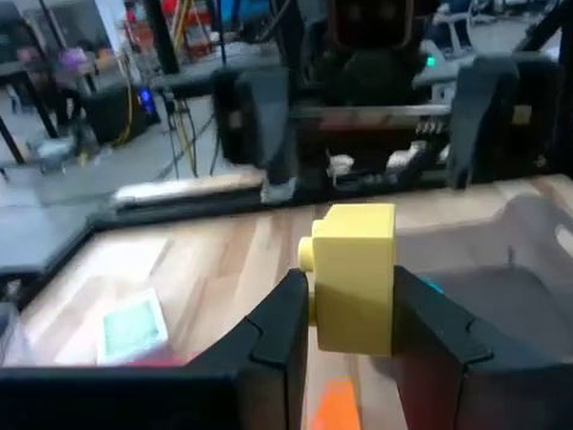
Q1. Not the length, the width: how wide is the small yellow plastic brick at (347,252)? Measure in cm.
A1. The small yellow plastic brick at (347,252) is roughly 1.8 cm across.

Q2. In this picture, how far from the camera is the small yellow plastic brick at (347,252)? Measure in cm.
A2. The small yellow plastic brick at (347,252) has a depth from the camera of 9.2 cm.

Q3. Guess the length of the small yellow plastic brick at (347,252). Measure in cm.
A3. Measured end to end, the small yellow plastic brick at (347,252) is approximately 4.0 cm.

